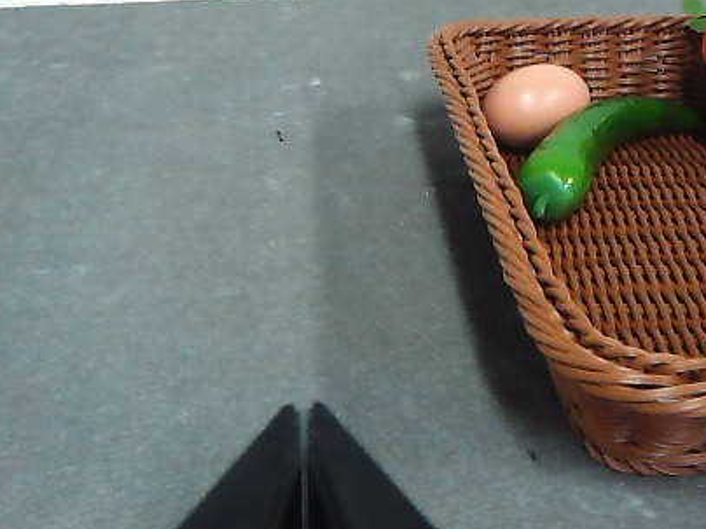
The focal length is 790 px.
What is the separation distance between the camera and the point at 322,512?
0.101m

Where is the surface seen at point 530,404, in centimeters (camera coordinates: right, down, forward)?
(6.4, 5.0, 29.4)

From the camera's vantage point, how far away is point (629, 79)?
17.93 inches

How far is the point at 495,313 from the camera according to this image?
336 millimetres

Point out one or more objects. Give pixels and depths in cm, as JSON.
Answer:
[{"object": "basket", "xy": [677, 358], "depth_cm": 21.3}, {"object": "green pepper", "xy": [581, 152], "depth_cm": 36.8}, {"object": "pinkish egg", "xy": [537, 103], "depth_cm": 40.7}]

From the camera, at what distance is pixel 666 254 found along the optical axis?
1.150 ft

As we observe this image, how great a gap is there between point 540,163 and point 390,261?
3.14 inches

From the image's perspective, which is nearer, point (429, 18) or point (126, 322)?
point (126, 322)

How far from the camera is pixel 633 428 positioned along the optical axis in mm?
244

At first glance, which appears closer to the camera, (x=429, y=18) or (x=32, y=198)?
(x=32, y=198)

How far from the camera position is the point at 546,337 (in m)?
0.228

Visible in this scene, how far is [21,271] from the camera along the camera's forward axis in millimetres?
358

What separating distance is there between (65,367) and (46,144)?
0.667 feet

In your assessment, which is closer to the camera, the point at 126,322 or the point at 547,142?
the point at 126,322

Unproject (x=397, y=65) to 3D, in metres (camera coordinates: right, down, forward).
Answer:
(0.032, -0.142, 0.563)

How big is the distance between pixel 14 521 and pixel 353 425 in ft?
0.378

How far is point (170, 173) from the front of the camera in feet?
1.422

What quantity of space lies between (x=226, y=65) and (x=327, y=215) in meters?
0.219
